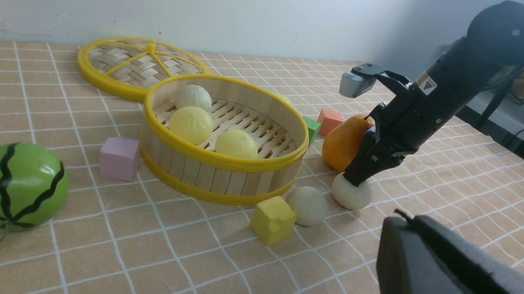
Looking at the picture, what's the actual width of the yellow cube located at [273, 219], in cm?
4.7 cm
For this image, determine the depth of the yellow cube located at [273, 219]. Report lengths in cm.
39.0 cm
